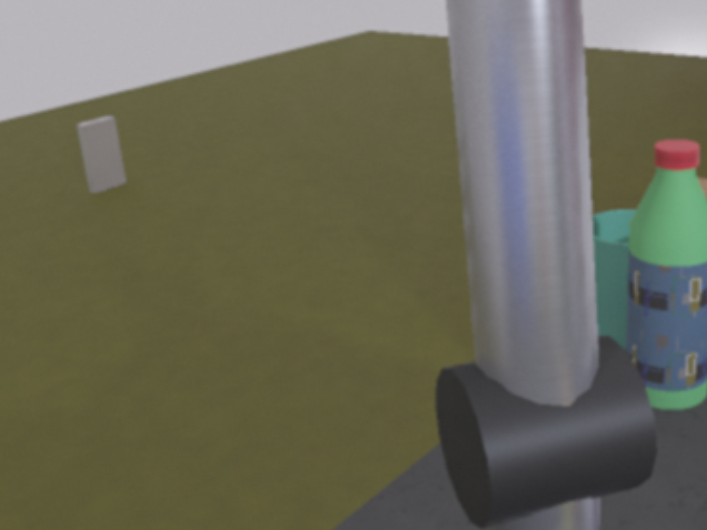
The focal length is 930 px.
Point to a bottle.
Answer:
(671, 281)

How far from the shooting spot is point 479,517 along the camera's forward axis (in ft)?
1.024

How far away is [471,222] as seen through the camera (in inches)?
11.62

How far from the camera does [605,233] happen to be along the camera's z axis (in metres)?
0.774

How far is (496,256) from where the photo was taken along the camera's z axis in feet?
0.951

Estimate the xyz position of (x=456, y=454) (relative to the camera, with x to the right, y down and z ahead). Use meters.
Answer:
(0.037, 0.067, 0.327)

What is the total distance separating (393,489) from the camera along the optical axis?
2.014ft

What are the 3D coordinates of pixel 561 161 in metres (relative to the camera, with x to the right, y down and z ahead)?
(0.064, -0.032, 0.278)

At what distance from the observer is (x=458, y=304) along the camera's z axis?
2414mm

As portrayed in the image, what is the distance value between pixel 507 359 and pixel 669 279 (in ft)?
1.212

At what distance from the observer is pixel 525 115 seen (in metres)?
0.272

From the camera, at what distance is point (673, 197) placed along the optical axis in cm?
61.5
